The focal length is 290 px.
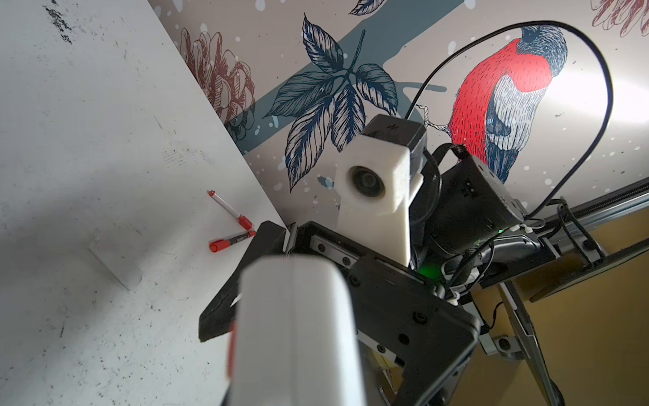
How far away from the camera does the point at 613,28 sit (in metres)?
0.60

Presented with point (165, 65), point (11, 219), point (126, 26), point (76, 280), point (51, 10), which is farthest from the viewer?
point (165, 65)

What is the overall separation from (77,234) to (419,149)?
29.9cm

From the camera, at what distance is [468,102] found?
65.7cm

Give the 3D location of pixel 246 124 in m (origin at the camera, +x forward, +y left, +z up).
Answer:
(0.703, 0.197, 0.184)

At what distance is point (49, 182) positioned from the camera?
242mm

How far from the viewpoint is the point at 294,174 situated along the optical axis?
2.443ft

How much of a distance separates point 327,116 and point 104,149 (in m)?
0.47

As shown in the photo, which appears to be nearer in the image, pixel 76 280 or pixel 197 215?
pixel 76 280

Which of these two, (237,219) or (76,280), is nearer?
(76,280)

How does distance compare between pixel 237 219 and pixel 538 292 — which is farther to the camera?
pixel 538 292

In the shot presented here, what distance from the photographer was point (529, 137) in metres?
0.68

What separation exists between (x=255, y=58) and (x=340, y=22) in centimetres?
19.9

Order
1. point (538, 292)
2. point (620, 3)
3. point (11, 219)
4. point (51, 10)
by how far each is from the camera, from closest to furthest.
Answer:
point (11, 219), point (51, 10), point (620, 3), point (538, 292)

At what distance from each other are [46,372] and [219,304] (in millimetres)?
159

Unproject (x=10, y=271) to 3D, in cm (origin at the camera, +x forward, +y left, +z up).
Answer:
(19.2, 23.6, -4.9)

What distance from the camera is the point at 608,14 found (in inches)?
23.18

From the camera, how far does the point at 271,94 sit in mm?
673

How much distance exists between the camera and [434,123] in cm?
67.7

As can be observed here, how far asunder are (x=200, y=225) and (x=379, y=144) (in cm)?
35.1

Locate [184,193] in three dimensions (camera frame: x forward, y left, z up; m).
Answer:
(0.417, 0.212, 0.014)

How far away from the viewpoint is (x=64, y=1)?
1.133 feet

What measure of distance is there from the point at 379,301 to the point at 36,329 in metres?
0.25
